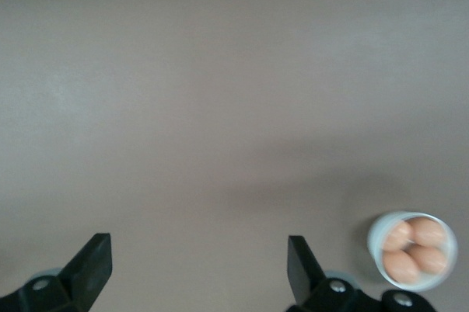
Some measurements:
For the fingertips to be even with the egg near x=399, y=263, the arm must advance 26 centimetres.
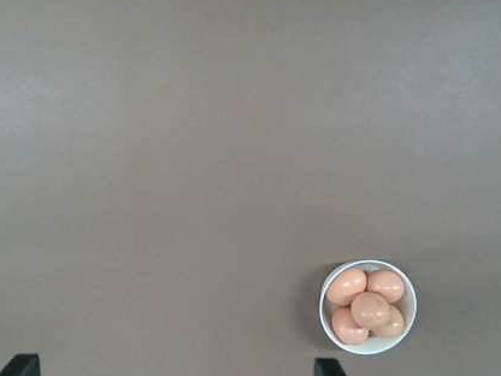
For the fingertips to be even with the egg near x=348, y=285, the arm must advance 39 centimetres.
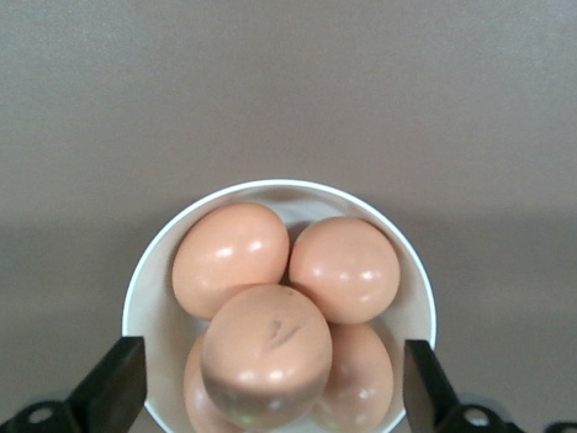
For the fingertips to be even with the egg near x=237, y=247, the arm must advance 2 centimetres.
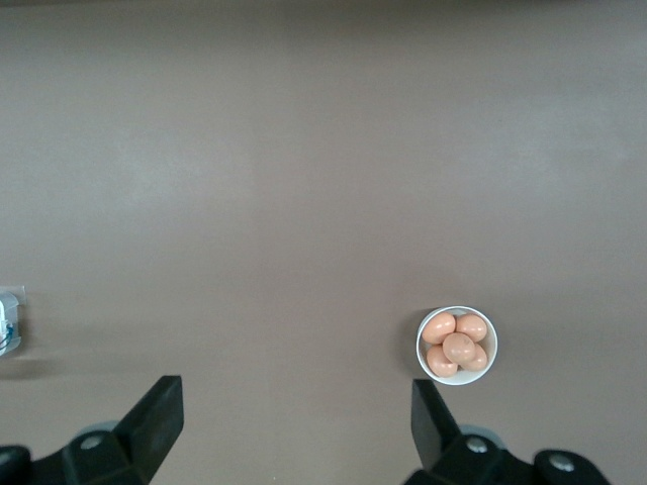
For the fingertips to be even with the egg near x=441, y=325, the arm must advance 39 centimetres.
